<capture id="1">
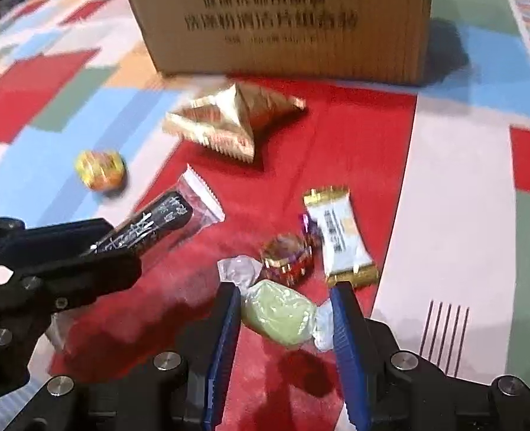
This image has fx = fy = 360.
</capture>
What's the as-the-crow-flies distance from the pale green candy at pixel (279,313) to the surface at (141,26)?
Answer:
0.267 m.
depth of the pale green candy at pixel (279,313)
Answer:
0.117 m.
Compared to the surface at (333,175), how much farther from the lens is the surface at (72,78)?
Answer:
0.151 m.
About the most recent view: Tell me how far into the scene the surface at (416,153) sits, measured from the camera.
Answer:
0.212 m.
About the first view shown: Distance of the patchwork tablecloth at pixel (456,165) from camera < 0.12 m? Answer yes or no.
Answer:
No.
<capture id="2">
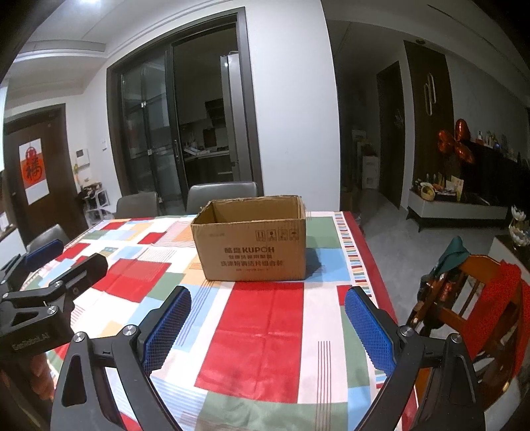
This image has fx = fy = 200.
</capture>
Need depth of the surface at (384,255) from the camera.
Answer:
1.619 m.
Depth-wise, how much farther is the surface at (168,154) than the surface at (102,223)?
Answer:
0.690 m.
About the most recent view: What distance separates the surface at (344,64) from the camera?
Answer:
2.501 m.
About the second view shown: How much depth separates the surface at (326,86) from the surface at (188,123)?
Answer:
2.285 m.
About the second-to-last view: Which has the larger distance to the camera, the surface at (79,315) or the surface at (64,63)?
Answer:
The surface at (64,63).
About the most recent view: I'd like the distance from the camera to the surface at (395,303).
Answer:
1.140 m.
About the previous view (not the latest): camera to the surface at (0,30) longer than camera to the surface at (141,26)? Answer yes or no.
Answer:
Yes.
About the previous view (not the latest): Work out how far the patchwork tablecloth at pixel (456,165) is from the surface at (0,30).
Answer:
1.097 m.
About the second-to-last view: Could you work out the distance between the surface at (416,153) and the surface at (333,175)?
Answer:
0.055 m.
